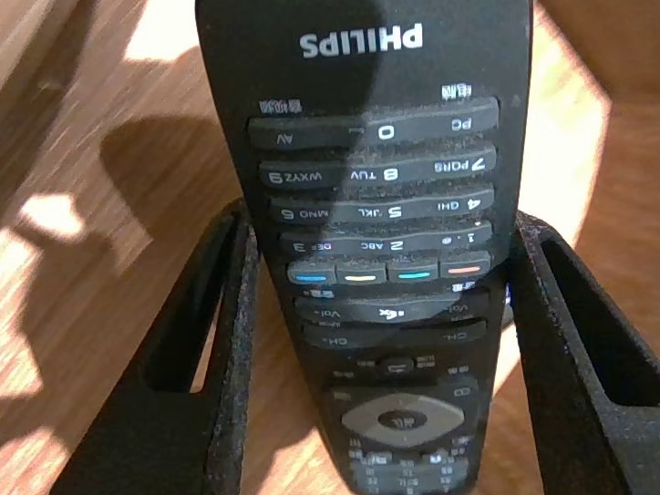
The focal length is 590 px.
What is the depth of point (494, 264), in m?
0.099
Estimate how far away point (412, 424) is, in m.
0.126
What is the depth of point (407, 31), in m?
0.073
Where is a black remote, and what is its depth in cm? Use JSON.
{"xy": [372, 87], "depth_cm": 7.8}
